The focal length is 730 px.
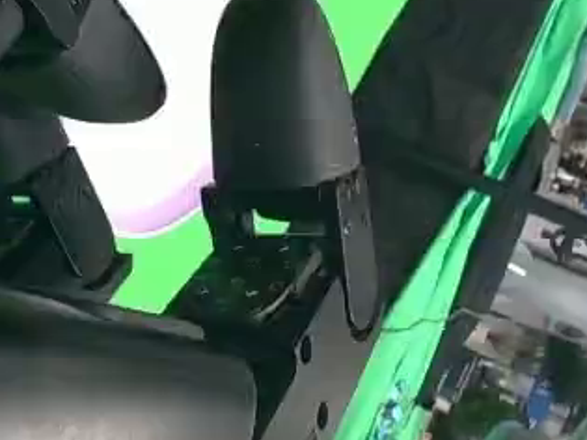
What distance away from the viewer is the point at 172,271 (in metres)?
0.404

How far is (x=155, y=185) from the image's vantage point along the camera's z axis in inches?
12.91

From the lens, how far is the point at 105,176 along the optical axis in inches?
11.66

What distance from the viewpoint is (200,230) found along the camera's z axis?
420 mm

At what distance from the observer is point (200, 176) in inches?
13.97
